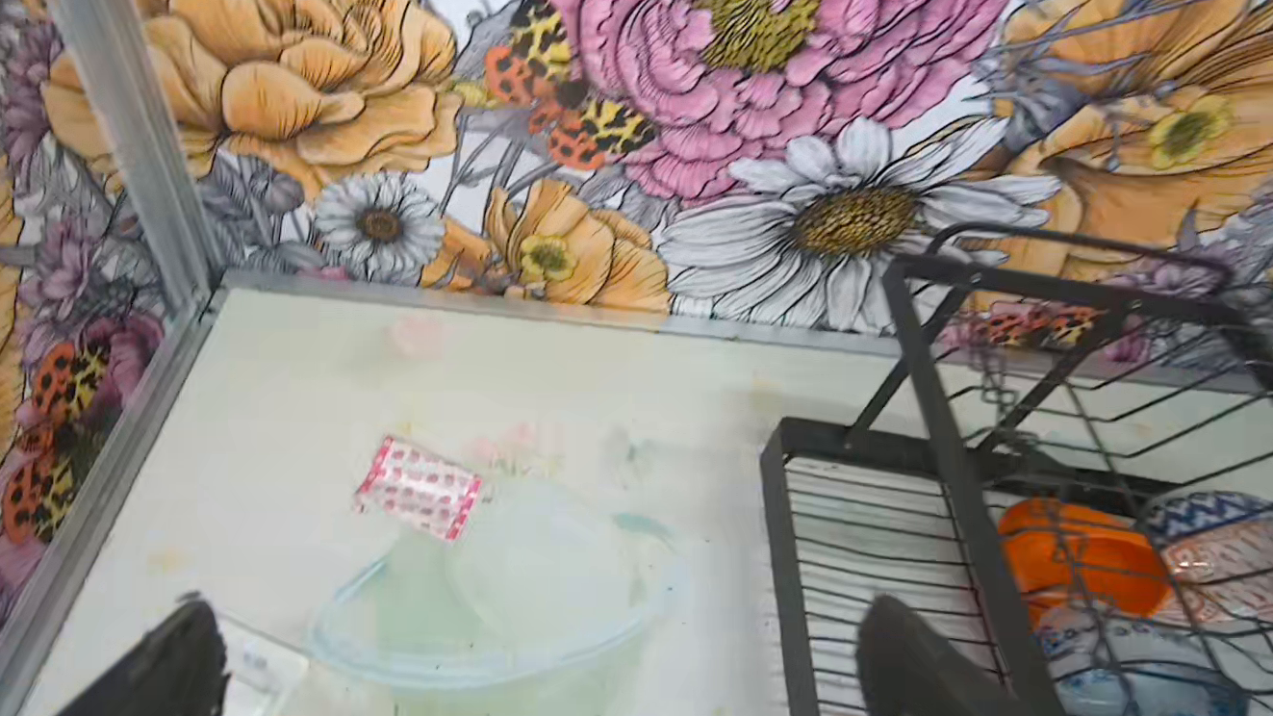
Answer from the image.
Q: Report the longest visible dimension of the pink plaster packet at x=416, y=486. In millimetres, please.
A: Looks like 89 millimetres.
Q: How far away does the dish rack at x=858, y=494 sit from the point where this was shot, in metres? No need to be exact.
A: Depth: 0.55 metres.
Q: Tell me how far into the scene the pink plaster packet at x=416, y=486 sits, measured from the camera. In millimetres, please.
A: The camera is 523 millimetres from the pink plaster packet at x=416, y=486.
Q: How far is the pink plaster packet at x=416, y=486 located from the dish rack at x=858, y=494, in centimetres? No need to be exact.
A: Straight line: 37 centimetres.
